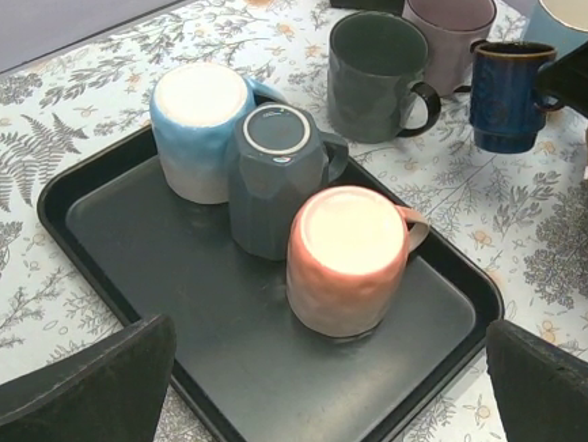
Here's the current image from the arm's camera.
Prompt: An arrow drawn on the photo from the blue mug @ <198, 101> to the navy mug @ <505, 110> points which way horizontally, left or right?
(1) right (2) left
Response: 1

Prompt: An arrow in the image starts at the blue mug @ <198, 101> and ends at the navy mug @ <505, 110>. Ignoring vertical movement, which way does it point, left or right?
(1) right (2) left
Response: 1

